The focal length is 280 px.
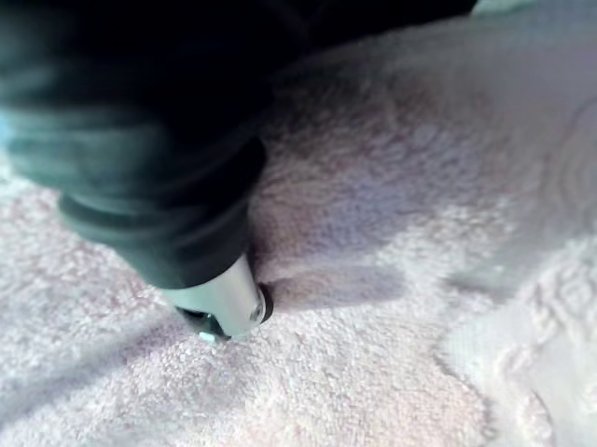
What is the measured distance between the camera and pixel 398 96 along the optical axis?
0.097 meters

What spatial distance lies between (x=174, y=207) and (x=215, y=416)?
0.293 feet

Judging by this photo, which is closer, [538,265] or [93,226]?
[93,226]

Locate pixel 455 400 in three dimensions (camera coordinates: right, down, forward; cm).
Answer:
(7.4, 7.5, 12.5)

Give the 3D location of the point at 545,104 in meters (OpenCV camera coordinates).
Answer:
(0.087, -0.043, 0.095)

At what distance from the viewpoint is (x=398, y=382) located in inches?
4.95

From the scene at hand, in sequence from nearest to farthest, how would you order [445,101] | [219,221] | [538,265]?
[219,221] < [445,101] < [538,265]

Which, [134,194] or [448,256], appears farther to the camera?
[448,256]

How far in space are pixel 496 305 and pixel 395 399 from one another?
60 millimetres

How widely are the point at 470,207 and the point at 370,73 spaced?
0.200ft

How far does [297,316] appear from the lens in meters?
0.105

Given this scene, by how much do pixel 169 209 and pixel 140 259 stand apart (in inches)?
1.02

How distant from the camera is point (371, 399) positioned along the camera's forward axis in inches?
4.65

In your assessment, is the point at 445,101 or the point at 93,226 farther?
the point at 445,101

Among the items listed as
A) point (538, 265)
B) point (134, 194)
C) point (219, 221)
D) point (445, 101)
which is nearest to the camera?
point (134, 194)

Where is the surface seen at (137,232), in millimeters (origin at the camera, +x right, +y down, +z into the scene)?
(-38, 0, 72)

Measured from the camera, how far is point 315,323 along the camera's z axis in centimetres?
11.5

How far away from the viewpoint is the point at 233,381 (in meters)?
0.105

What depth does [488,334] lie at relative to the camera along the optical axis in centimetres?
12.7

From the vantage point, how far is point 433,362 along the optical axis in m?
0.131

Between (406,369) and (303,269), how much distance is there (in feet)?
0.212

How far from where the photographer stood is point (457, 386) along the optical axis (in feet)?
0.424

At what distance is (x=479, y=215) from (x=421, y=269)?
36 mm
